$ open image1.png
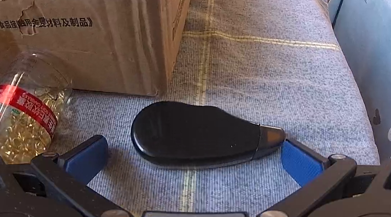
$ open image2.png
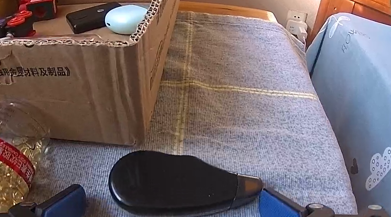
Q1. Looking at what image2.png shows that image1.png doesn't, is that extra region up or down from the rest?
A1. up

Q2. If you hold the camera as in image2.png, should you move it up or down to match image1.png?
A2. down

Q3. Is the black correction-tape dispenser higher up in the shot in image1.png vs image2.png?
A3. yes

